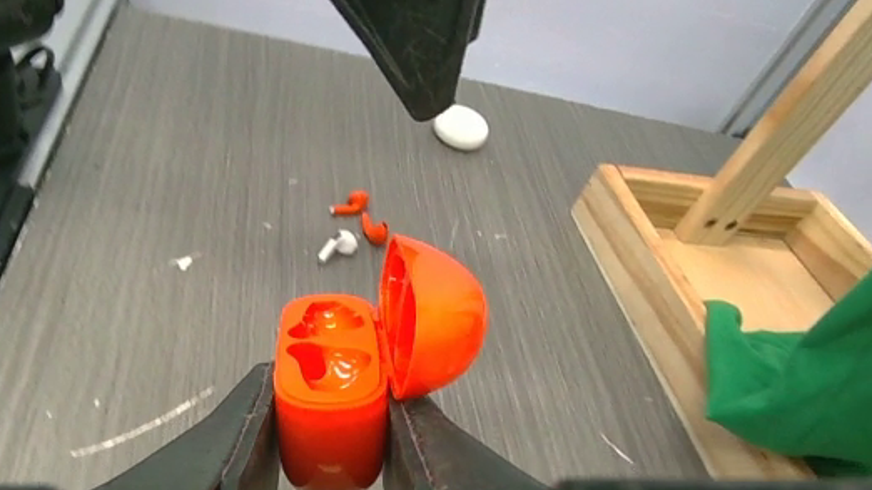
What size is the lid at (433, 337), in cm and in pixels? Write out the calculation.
Real size ≈ 2.7 cm
Edge pixels: (433, 248), (433, 390)
Size in the image = 390 − 248 = 142 px
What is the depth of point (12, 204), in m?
0.41
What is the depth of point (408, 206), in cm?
51.0
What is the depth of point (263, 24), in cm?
69.4
